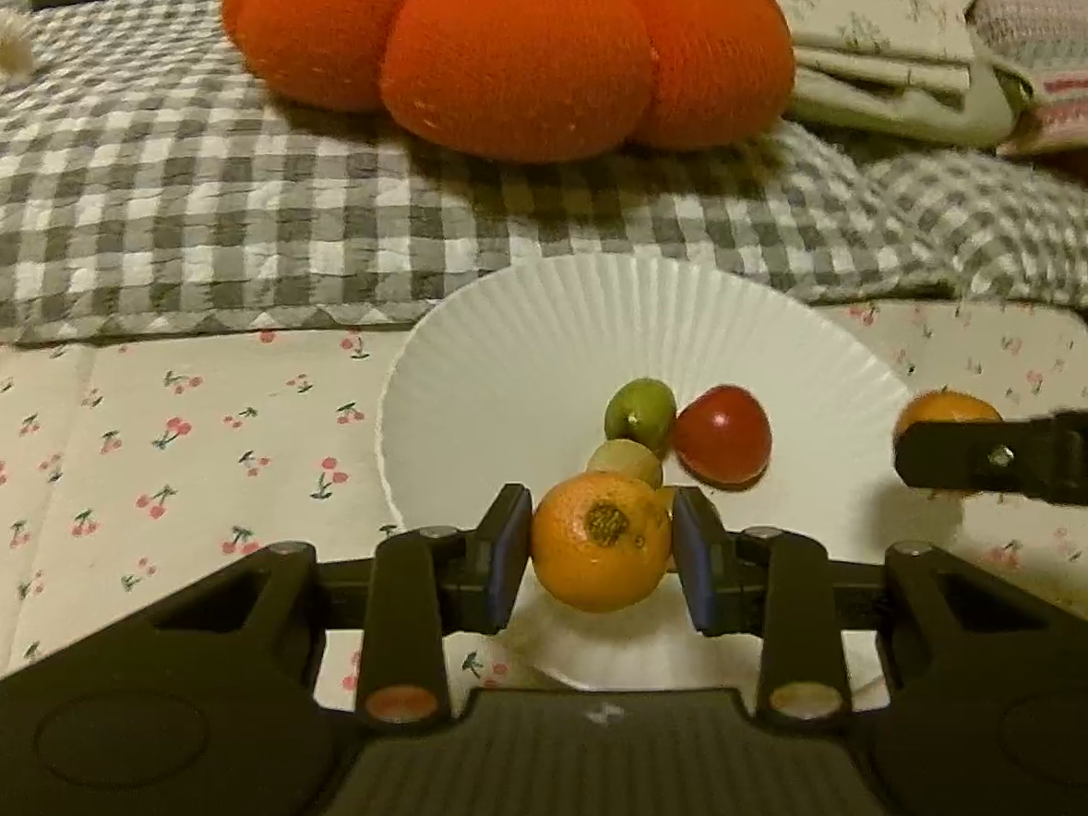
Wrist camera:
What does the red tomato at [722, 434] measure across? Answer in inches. Approximately 1.4 inches
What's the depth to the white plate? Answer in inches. Approximately 9.9 inches
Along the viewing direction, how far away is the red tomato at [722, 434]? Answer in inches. Approximately 9.7 inches
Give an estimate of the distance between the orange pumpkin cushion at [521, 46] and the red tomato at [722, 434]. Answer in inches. Approximately 7.1 inches
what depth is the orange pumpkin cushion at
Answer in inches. Approximately 10.9 inches
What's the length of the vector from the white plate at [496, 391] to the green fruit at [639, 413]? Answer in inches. Approximately 2.1 inches
